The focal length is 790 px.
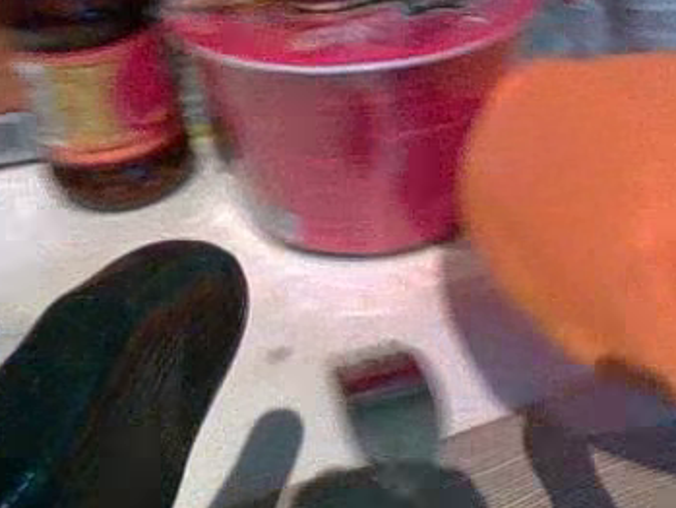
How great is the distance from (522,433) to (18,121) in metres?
0.254

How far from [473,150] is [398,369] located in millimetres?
71

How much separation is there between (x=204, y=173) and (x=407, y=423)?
16.8cm

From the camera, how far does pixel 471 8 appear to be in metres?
0.260

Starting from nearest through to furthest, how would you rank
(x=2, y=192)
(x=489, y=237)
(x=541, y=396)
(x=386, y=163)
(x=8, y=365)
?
(x=8, y=365), (x=489, y=237), (x=541, y=396), (x=386, y=163), (x=2, y=192)

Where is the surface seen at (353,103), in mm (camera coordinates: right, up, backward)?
(5, 46, -243)

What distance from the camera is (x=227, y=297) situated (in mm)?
100

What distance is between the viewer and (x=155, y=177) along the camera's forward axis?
33.0 cm

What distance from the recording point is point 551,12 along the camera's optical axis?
1.071 feet

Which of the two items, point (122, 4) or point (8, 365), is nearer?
point (8, 365)

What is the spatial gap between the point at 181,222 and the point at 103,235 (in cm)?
3.0

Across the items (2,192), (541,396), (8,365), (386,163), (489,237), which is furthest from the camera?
(2,192)

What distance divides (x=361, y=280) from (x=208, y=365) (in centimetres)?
19.0

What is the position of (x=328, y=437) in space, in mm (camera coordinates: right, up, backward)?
(-2, -52, -229)

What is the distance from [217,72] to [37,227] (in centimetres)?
12.4

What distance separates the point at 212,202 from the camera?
0.334m

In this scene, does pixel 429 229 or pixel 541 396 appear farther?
pixel 429 229

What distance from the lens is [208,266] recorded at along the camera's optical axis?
9.5 centimetres

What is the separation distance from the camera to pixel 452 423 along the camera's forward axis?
228 millimetres

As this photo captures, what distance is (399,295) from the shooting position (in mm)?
276

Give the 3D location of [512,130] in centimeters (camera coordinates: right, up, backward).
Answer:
(5.7, 4.0, -25.1)

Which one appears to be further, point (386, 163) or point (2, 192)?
point (2, 192)

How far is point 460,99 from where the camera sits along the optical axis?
0.825 ft
